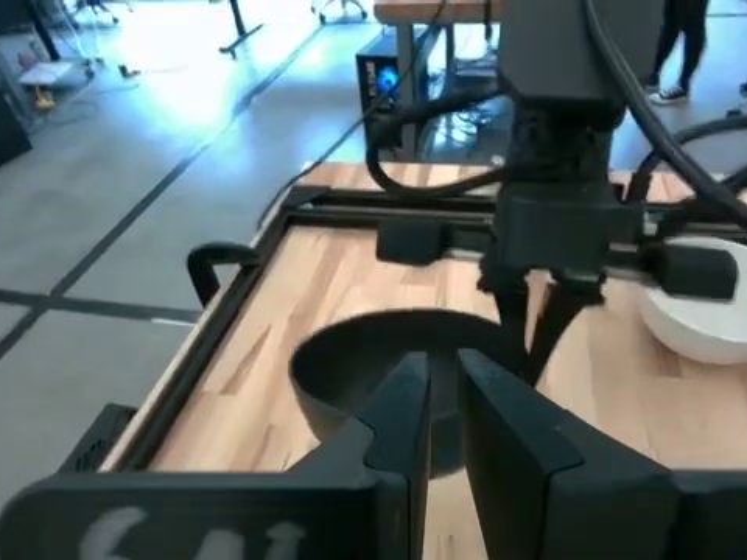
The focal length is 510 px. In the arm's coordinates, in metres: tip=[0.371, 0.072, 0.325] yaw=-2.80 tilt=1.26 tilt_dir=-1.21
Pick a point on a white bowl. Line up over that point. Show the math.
White bowl: pixel (707, 339)
Spot straight below the gripper: below the picture
Offset right in the picture ≈ 0.255 m
Offset up in the picture ≈ 0.250 m
Picture right, in the arm's axes = (cos(yaw), sin(yaw)) = (cos(-2.80), sin(-2.80)) = (-0.942, -0.335)
Picture up, in the arm's axes = (-sin(yaw), cos(yaw)) = (0.335, -0.942)
Move = offset right * picture right + offset up * picture up = 0.255 * (-0.942, -0.335) + 0.250 * (0.335, -0.942) = (-0.156, -0.321) m
New position = tip + move = (0.371, 0.072) + (-0.156, -0.321) = (0.215, -0.249) m
Length of the move = sqrt((-0.156)^2 + (-0.321)^2) = 0.357 m
Already lined up (within 0.02 m)? 0.357 >= 0.02, so no
